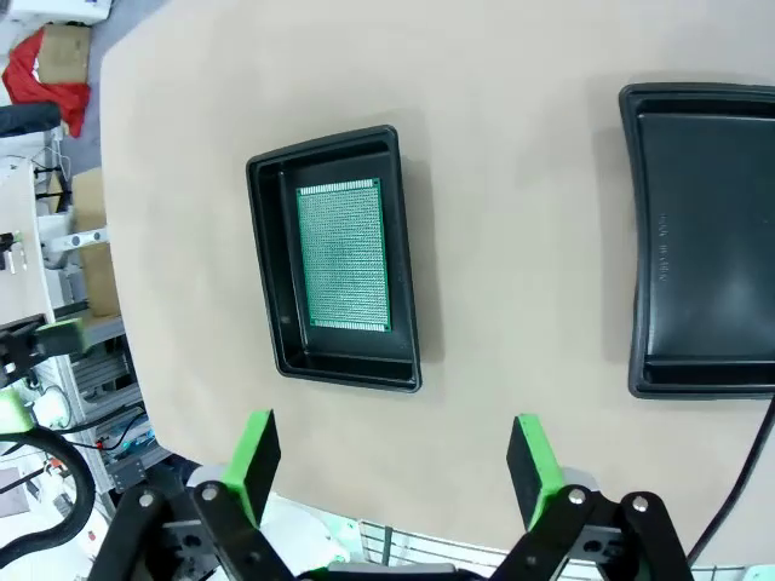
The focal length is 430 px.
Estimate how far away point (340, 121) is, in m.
0.320
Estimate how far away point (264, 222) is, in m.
0.344
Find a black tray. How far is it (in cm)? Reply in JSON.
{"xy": [321, 354], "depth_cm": 37.9}
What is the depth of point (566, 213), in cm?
26.4
